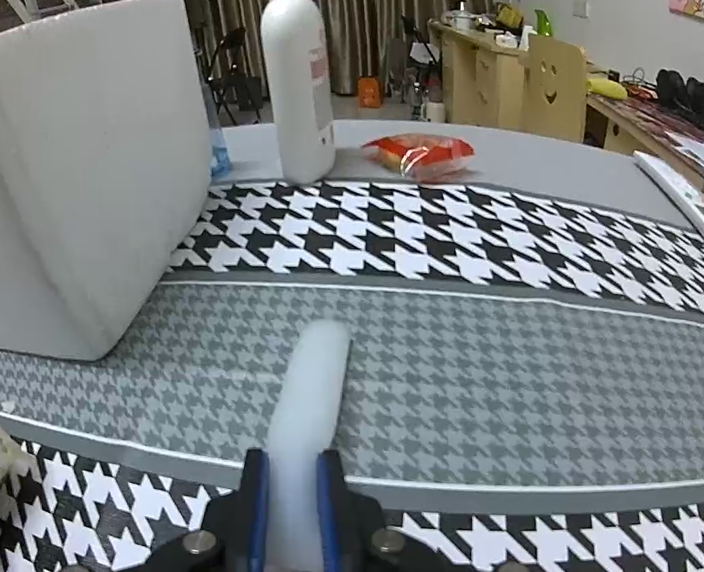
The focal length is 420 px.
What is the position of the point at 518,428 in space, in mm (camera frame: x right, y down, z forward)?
(68, 53, 149)

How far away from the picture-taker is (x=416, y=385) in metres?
0.167

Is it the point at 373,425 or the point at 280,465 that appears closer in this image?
the point at 280,465

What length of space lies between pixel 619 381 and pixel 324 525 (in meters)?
0.159

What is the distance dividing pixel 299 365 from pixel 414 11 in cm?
376.9

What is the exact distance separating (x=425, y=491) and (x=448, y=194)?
220 mm

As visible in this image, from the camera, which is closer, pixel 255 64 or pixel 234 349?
pixel 234 349

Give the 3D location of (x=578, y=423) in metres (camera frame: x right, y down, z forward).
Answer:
(0.098, 0.053, 0.149)

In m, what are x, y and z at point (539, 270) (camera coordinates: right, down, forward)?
(0.110, -0.013, 0.227)

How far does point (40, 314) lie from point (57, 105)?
0.097 m

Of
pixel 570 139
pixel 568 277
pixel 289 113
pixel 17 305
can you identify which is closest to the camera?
pixel 17 305

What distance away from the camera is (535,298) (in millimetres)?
209

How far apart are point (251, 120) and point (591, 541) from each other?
327.5 cm

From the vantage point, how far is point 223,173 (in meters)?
0.339

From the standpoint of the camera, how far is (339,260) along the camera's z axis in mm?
234

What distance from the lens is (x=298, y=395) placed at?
14.2cm

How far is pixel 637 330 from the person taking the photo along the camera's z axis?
0.629 ft

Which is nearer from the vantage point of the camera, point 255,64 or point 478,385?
point 478,385

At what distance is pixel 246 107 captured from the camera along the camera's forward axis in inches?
122.57

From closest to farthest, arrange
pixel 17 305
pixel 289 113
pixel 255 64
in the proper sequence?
pixel 17 305, pixel 289 113, pixel 255 64

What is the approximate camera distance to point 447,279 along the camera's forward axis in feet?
0.723

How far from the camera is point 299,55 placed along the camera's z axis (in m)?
0.250

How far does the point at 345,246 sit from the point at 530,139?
30.1 cm
